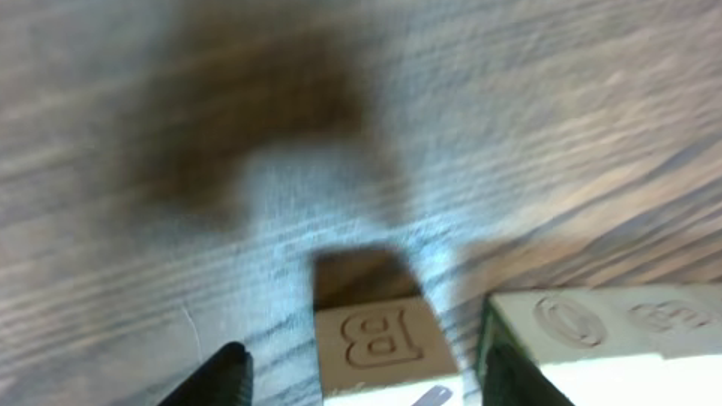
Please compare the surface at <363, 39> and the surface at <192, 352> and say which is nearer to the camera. the surface at <363, 39>
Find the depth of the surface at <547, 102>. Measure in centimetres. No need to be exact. 11 centimetres
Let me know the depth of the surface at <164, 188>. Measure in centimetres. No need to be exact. 11 centimetres
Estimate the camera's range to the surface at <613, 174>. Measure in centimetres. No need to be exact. 12 centimetres
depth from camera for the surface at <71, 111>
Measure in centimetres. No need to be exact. 10 centimetres
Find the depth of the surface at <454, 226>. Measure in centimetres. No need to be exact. 12 centimetres
